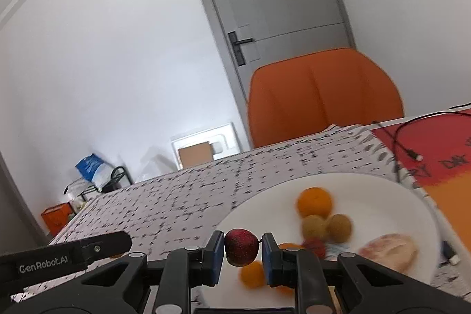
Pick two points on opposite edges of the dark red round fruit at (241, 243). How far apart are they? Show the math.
True span ≈ 2.0 cm
Endpoints: (241, 228), (241, 267)
Span in the image = 267 - 228 = 39 px
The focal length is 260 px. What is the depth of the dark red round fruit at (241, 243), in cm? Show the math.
Distance from the camera = focal length × true span / span in the image = 260 × 2.0 / 39 = 13.3 cm
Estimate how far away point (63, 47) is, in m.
1.49
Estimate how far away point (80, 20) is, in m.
1.40
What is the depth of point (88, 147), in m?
1.87
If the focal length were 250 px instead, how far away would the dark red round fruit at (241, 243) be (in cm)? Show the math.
Distance from the camera = focal length × true span / span in the image = 250 × 2.0 / 39 = 12.8 cm
